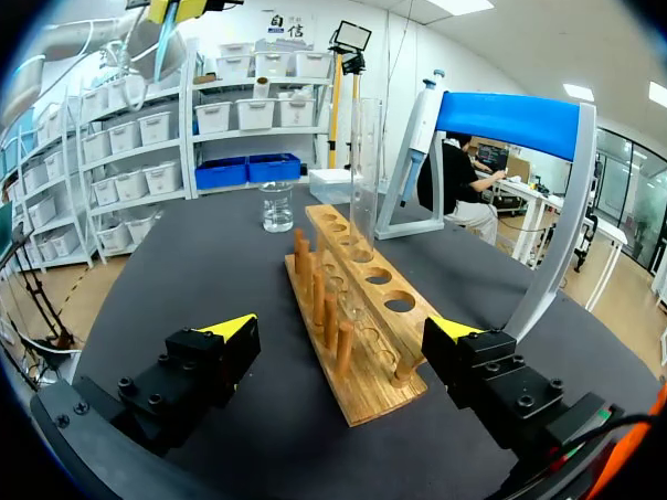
[INFO] estimated depth of the spot at pixel column 244, row 198: 0.614 m
[INFO] the spot at pixel column 286, row 106 depth: 1.502 m
[INFO] the spot at pixel column 346, row 190 camera range: 0.568 m
[INFO] depth to the spot at pixel column 147, row 279: 0.273 m
[INFO] the spot at pixel column 385, row 179 z-depth: 2.621 m
[INFO] viewer distance to the spot at pixel column 224, row 357: 0.073 m
[INFO] the spot at pixel column 147, row 279 to the spot at pixel column 346, row 190 dist: 0.478 m
